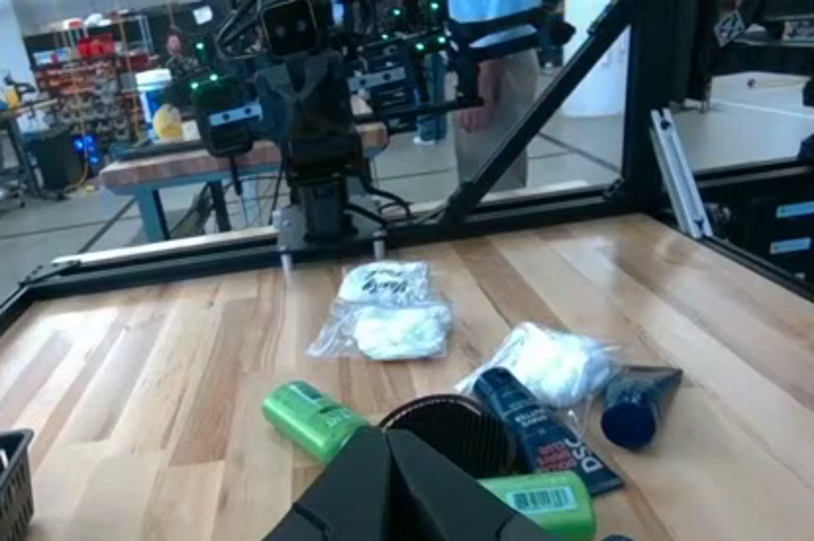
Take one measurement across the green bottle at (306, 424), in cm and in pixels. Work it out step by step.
Real span ~ 3.5 cm
Edges: (295, 442), (325, 396)
Apparent span = sqrt((325 - 295)**2 + (442 - 396)**2) = 55 px
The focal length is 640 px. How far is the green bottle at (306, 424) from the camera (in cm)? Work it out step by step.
Depth = focal length * real span / apparent span = 640 * 3.5 / 55 = 40.7 cm
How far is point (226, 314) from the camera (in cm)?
64.1
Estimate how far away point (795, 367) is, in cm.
41.3
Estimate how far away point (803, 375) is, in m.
0.40
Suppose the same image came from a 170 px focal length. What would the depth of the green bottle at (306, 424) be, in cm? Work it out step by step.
Depth = focal length * real span / apparent span = 170 * 3.5 / 55 = 10.8 cm
